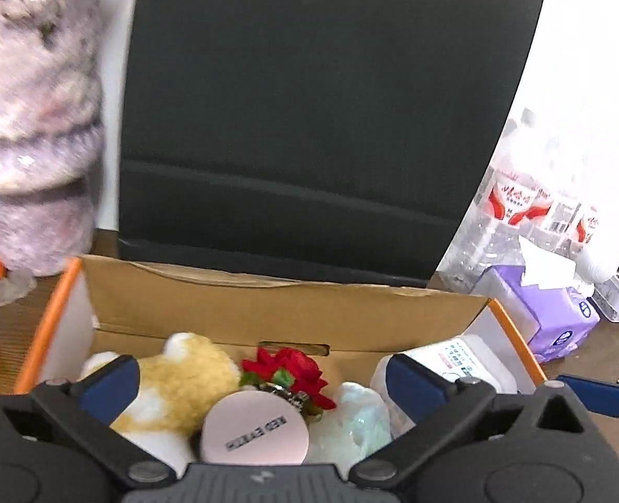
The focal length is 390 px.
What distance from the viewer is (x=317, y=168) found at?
24.7 centimetres

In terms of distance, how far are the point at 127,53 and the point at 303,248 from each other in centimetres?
17.8

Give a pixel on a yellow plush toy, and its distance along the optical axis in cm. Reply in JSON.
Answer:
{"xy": [179, 382], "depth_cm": 19.0}

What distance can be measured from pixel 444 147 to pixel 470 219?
178 mm

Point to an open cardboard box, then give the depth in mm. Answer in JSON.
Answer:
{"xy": [268, 301], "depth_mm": 265}

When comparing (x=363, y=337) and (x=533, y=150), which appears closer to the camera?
(x=363, y=337)

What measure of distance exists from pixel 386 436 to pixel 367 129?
0.183m

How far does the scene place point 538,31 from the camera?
30.9cm

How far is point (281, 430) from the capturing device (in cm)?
18.7

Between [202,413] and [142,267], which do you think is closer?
[202,413]

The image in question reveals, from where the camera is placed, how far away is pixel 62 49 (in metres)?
0.191

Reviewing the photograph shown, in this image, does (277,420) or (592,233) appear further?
(592,233)

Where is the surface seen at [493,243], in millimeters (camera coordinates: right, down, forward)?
(199, -10, 386)

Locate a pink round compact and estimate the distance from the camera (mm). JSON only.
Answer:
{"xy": [255, 434], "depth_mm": 181}

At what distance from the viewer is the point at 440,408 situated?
8.3cm

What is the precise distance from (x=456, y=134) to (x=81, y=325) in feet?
0.921

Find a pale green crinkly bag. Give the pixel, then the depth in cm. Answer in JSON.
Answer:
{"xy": [359, 426], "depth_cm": 19.7}

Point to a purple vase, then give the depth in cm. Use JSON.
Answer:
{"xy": [29, 132], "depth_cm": 20.2}

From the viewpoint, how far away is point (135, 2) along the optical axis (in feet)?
0.560

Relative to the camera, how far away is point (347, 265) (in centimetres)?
29.5

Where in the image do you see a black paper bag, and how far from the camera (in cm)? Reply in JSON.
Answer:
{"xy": [320, 111], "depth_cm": 22.6}

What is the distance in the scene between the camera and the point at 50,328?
0.169 metres

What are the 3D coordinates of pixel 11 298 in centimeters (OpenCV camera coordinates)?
(-24.7, 3.8, 25.2)
